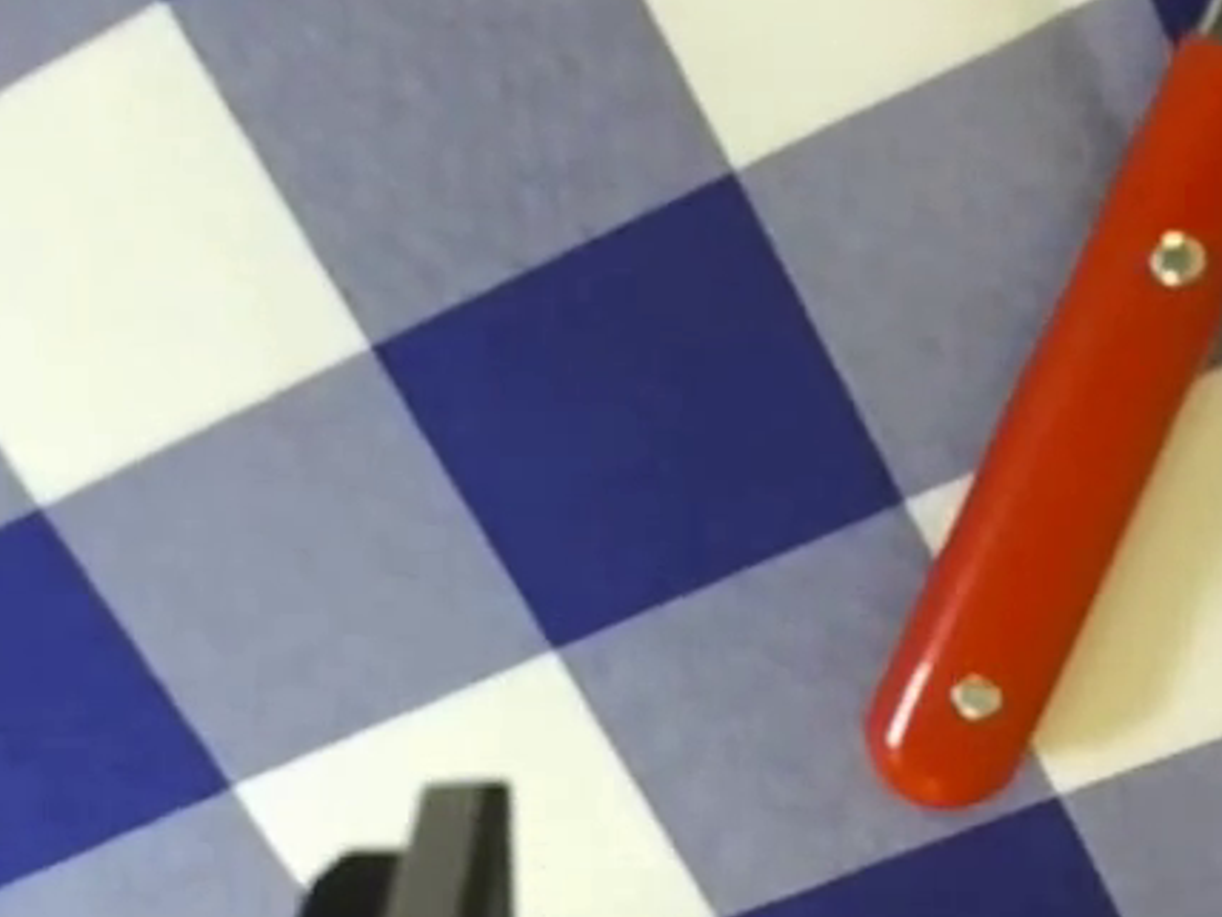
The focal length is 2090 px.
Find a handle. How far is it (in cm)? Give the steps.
Position in the image: (1209, 155)
Edges: (1015, 394), (1155, 459)
Size in pixels = sqrt((1155 - 1015)^2 + (459 - 394)^2) = 154 px
Physical size ≈ 1.6 cm
Depth = focal length * physical size / size in pixels = 2090 * 1.6 / 154 = 21.7 cm
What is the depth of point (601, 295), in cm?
22.5
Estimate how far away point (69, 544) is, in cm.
24.4
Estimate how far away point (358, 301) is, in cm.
22.8
